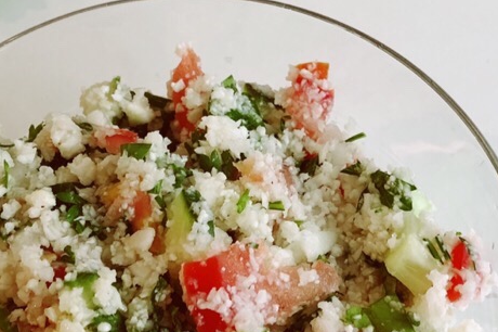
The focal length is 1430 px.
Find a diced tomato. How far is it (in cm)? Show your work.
Pixel: (249, 289)
Endpoints: (182, 295), (339, 281)
Size in pixels = √((339 - 182)² + (295 - 281)²) = 158 px
Real size ≈ 3.0 cm
Depth = focal length × real size / size in pixels = 1430 × 3.0 / 158 = 27.2 cm
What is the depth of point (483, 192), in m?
0.32
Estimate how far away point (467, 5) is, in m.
0.38
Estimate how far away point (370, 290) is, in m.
0.29
